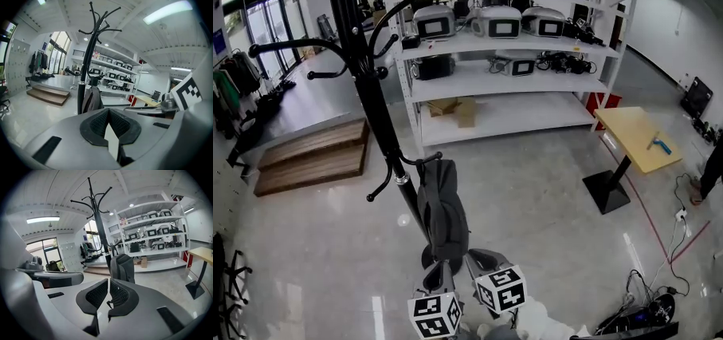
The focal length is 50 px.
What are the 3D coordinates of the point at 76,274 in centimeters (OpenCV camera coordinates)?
(-6.5, 4.1, 8.8)

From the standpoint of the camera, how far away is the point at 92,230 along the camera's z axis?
15.571 ft

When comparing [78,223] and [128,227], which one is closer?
[128,227]

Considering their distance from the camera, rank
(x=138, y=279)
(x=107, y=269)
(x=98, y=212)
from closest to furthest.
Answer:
(x=98, y=212), (x=138, y=279), (x=107, y=269)

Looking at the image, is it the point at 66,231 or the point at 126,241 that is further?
the point at 66,231

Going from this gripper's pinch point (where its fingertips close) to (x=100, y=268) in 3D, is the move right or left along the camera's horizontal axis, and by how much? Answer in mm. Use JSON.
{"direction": "left", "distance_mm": 335}

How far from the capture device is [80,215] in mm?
1708

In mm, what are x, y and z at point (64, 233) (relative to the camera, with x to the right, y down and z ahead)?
(-2797, -1325, 2462)

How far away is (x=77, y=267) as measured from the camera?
108.87 inches

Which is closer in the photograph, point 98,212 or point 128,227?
point 98,212

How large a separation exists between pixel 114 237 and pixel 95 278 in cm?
625.2

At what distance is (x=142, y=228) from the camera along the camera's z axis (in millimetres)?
1342

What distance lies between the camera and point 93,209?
0.33 metres

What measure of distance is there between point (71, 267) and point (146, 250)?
3.56 metres

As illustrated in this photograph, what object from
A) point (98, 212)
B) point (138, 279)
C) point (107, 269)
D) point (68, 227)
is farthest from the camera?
point (68, 227)

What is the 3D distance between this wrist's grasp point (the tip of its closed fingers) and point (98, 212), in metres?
0.47

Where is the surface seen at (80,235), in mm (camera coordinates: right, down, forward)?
(-2178, -1465, 3488)

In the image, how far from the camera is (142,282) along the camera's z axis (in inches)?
39.59

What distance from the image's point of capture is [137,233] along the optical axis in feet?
3.95

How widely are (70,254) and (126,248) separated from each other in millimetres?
2944

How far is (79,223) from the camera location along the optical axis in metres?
2.45

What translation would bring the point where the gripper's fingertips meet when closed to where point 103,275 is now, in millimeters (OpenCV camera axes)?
(-173, 749, 1741)

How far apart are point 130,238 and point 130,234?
12.0 centimetres

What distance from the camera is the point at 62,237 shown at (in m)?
2.38

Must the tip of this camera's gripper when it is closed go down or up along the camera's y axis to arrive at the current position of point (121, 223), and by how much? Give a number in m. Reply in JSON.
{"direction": "up", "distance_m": 0.855}

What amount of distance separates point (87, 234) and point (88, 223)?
1133mm

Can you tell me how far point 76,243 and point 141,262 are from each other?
152.36 inches
